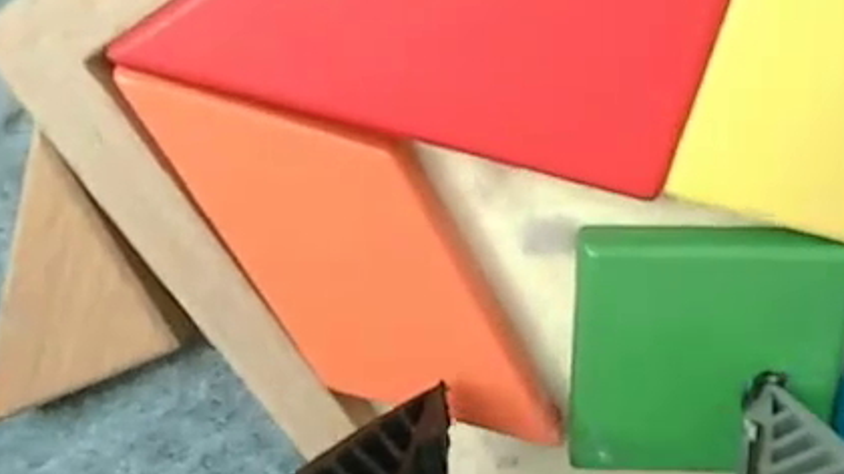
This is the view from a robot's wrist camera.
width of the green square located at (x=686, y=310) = 1.3 inches
